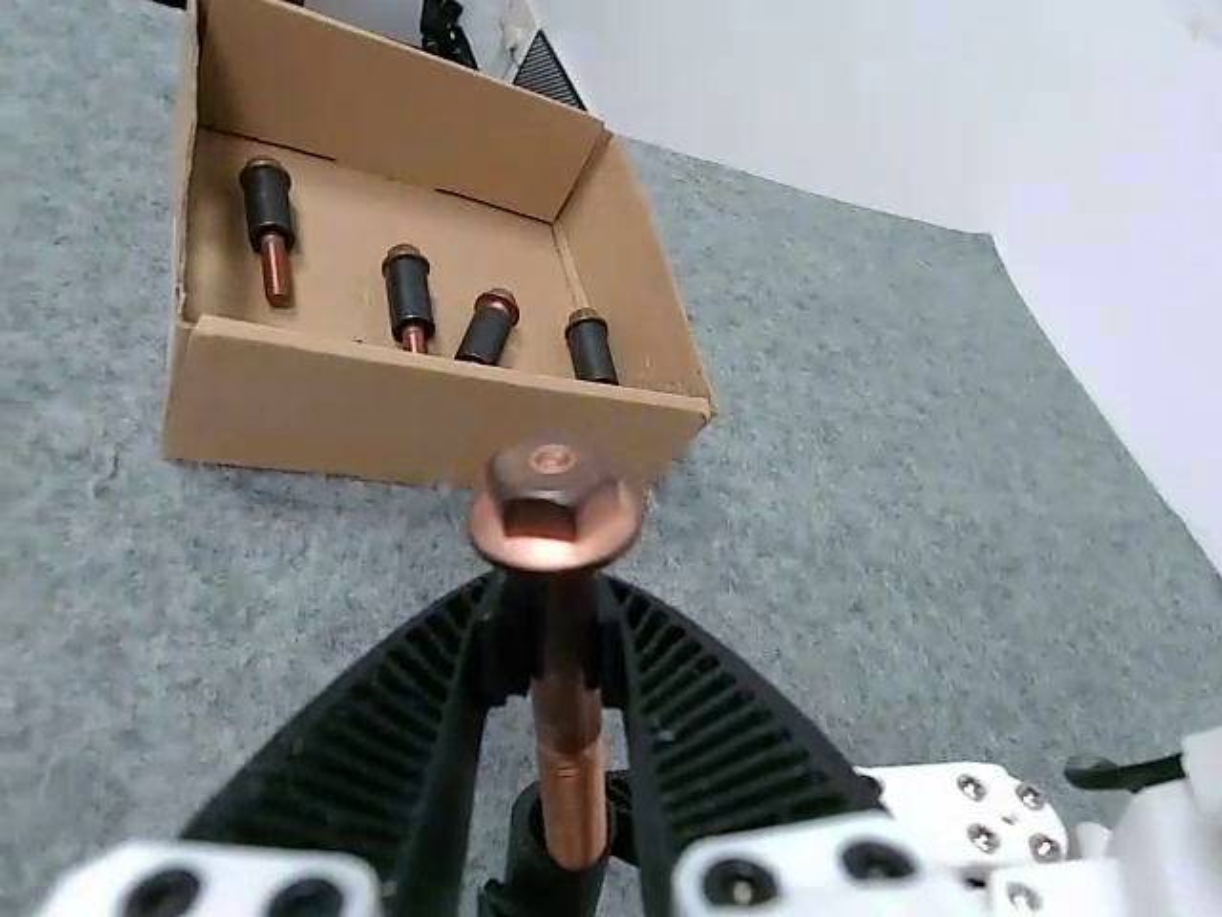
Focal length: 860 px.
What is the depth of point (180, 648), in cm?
25.9
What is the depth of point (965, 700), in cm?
38.4
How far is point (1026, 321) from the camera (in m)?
0.655
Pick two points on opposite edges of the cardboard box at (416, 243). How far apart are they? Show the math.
Actual size ~ 19.2 cm
Opposite edges: (177, 235), (661, 252)
Apparent size = sqrt((661 - 177)**2 + (252 - 235)**2) = 484 px
